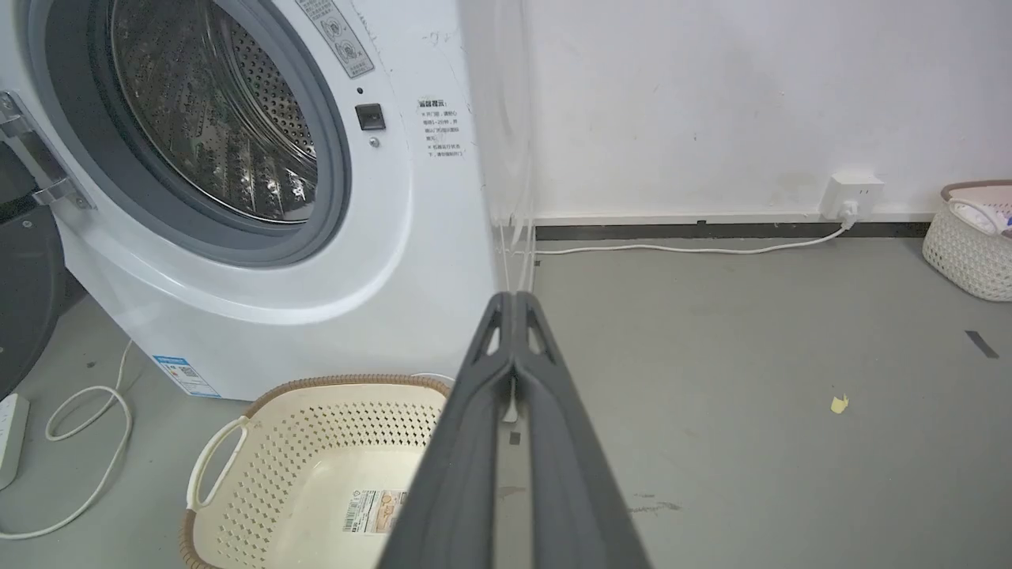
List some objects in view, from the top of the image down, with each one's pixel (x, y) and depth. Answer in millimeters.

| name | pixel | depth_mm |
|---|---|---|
| white wall socket | [866, 190] | 788 |
| white washing machine | [262, 194] | 607 |
| white power cord | [849, 211] | 806 |
| beige plastic laundry basket | [320, 472] | 579 |

